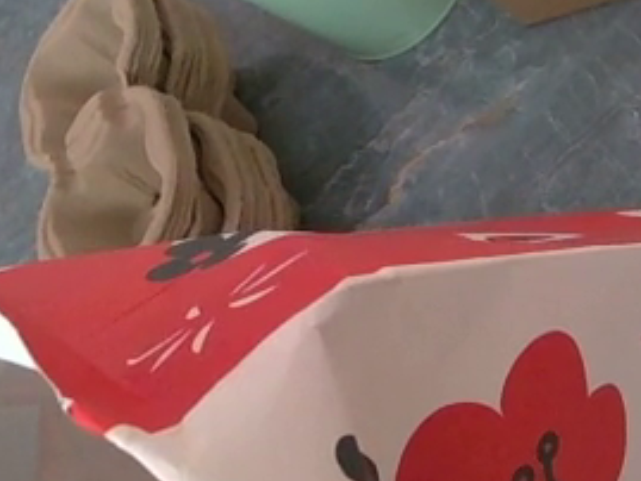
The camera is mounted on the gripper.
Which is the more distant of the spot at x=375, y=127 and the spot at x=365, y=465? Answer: The spot at x=375, y=127.
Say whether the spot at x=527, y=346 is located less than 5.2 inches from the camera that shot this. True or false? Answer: True.
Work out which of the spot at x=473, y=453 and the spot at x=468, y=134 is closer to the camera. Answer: The spot at x=473, y=453.
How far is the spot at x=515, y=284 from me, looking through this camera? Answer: 4.0 inches.
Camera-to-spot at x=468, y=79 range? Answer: 17.6 inches.
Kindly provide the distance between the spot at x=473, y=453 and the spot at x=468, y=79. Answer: 14.5 inches.
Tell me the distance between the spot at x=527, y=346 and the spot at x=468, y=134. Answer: 13.6 inches.
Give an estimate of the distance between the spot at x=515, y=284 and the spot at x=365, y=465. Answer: 1.2 inches.
